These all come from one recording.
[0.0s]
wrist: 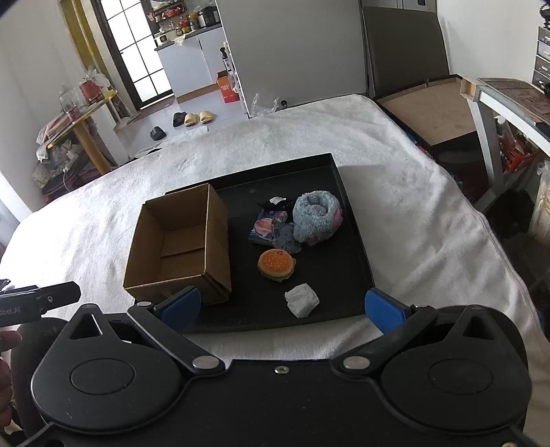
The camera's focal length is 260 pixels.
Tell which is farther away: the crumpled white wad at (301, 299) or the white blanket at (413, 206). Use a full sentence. Between the crumpled white wad at (301, 299) and the white blanket at (413, 206), the one lying at greater depth is the white blanket.
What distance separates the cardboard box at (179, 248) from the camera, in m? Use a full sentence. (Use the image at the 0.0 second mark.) The camera sees the cardboard box at (179, 248) at a depth of 0.46 meters.
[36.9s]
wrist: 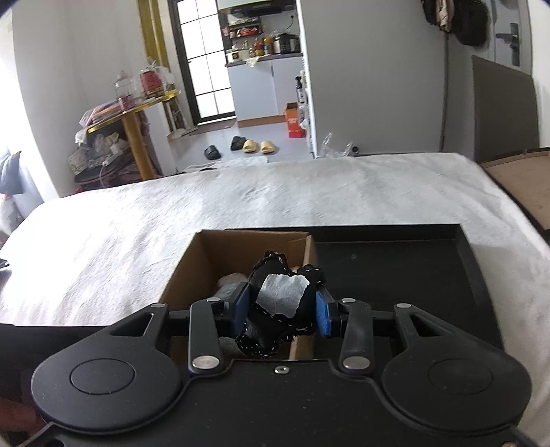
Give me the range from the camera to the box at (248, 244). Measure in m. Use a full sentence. Relative to the camera, the box at (248, 244) sits at a depth of 0.31 meters.
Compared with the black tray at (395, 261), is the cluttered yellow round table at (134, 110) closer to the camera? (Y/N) N
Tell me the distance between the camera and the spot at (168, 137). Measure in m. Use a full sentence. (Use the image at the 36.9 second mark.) The distance from the camera to the spot at (168, 137) comes out to 2.64 meters.
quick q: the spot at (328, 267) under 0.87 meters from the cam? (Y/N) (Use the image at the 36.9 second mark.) Y
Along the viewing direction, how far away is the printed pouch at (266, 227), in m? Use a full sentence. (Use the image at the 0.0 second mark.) The camera is separated from the printed pouch at (266, 227) by 0.43 meters.
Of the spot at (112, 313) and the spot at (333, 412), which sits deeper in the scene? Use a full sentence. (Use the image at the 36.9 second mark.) Measured from the camera, the farther of the spot at (112, 313) and the spot at (333, 412) is the spot at (112, 313).
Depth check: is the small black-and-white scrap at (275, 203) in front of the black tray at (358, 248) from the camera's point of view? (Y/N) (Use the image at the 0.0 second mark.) N
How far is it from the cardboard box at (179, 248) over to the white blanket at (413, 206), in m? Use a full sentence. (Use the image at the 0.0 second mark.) The cardboard box at (179, 248) and the white blanket at (413, 206) are 0.43 meters apart.
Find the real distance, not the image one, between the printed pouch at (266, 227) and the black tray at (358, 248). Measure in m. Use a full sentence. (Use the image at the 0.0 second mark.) The real-world distance between the printed pouch at (266, 227) and the black tray at (358, 248) is approximately 0.15 meters.
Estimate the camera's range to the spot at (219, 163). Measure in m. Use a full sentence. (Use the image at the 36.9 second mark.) Relative to the camera, the spot at (219, 163) sits at a depth of 1.80 meters.
